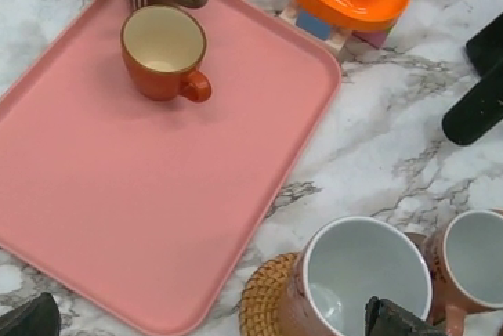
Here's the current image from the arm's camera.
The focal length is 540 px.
- Width of the small copper-orange cup at (162, 38) please. I need it in centimetres.
- I'd say 6.1 centimeters.
- How far is the pink tray from where the picture was taken, in centimetres?
- The pink tray sits about 42.0 centimeters away.
